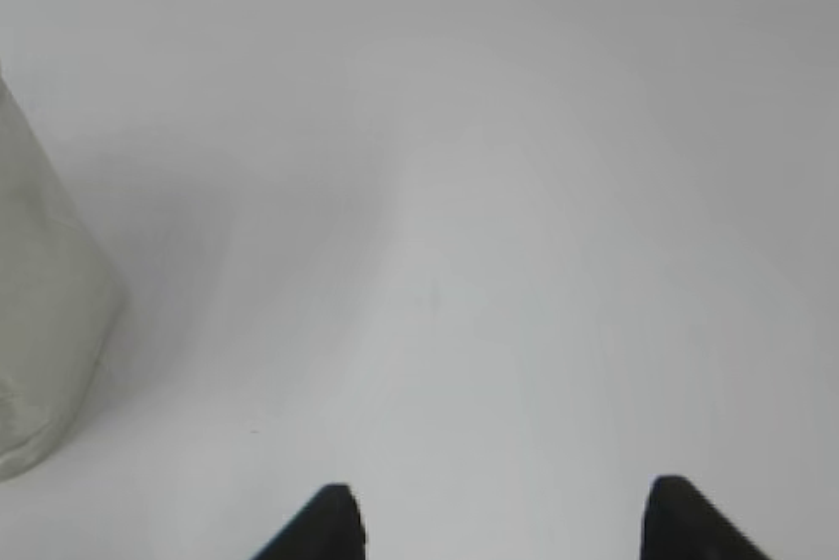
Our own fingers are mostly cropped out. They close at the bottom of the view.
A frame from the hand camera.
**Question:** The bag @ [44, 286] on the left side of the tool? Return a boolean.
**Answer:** true

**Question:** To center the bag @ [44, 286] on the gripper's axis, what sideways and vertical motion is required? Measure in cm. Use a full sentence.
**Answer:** In the end effector's frame, pointing the fingers straight at the bag @ [44, 286] calls for a shift of 19.7 centimetres to the left and 4.2 centimetres down.

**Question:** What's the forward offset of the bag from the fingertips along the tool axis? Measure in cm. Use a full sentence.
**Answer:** Along the tool axis, the bag sits beyond the tool tip by 25.3 centimetres.

